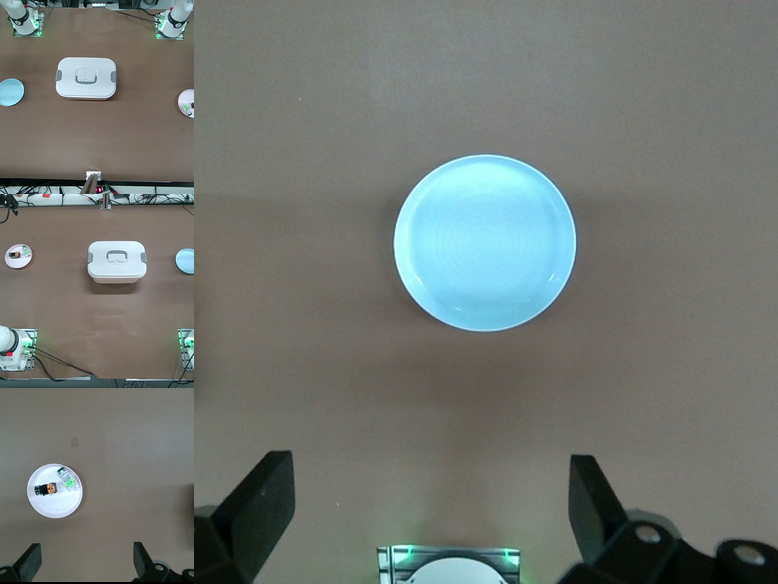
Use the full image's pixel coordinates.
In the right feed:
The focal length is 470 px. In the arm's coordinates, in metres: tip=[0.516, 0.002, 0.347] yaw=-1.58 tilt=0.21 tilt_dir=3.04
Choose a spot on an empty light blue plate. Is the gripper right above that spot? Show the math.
Empty light blue plate: at (485, 241)
Going straight down, the gripper lands at: (460, 244)
Gap right in the image ≈ 0.026 m
Gap up in the image ≈ 0.003 m
Image right, in the arm's axes = (cos(yaw), sin(yaw)) = (cos(-1.58), sin(-1.58)) = (-0.009, -1.000)
Image up, in the arm's axes = (-sin(yaw), cos(yaw)) = (1.000, -0.009)
Move = gap right * image right + gap up * image up = 0.026 * (-0.009, -1.000) + 0.003 * (1.000, -0.009) = (0.003, -0.026) m
Target = tip + move = (0.516, 0.002) + (0.003, -0.026) = (0.519, -0.024) m
Distance to move = sqrt(0.003^2 + (-0.026)^2) = 0.026 m
Lined up (within 0.02 m)? 0.026 >= 0.02, so no
